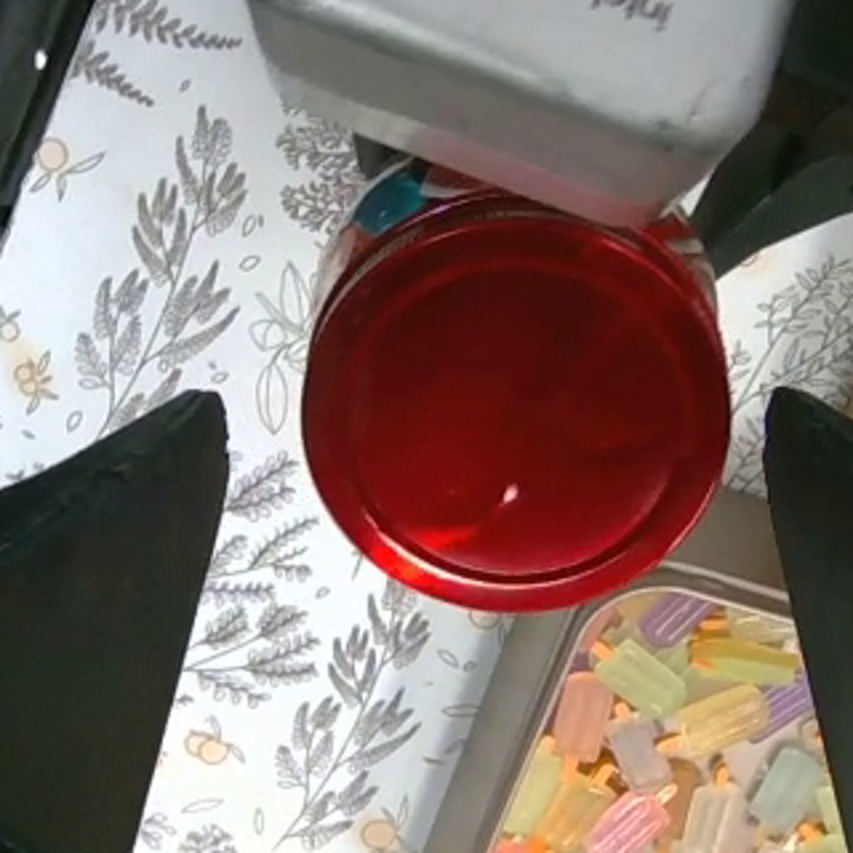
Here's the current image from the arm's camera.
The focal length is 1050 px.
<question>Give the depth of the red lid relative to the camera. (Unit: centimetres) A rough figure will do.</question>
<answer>15cm</answer>
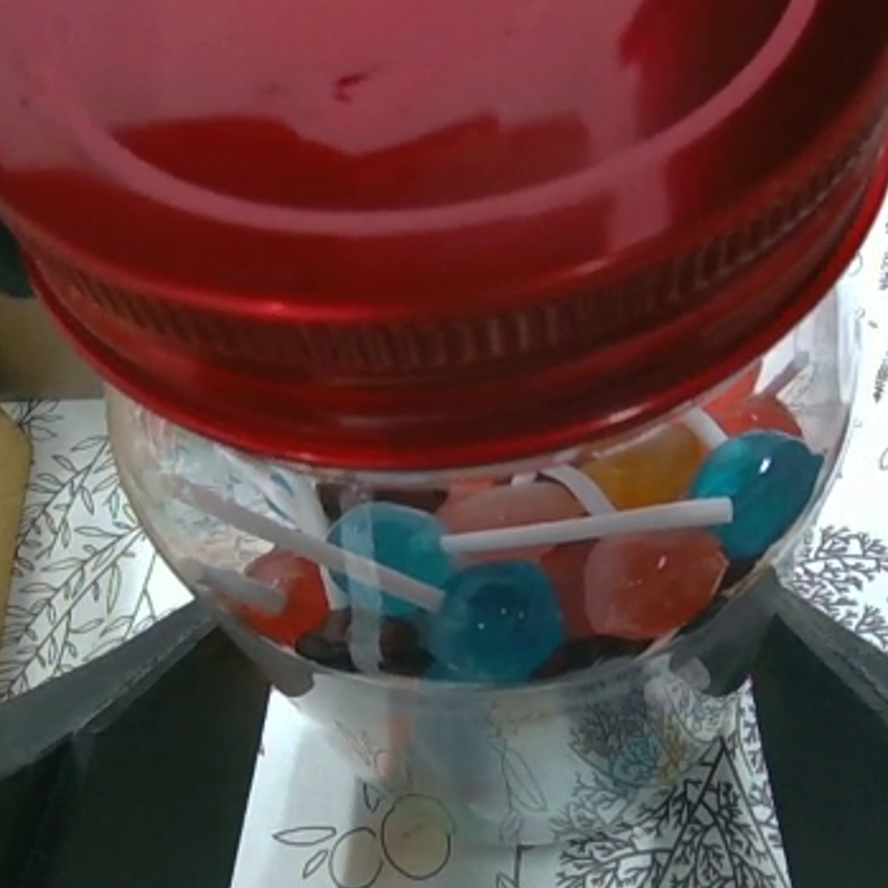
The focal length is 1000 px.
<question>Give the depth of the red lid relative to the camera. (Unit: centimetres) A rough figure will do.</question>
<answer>5cm</answer>
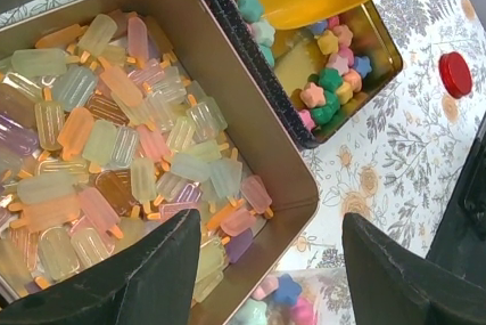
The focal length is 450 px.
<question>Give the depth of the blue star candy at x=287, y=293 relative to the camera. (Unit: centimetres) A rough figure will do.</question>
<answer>31cm</answer>
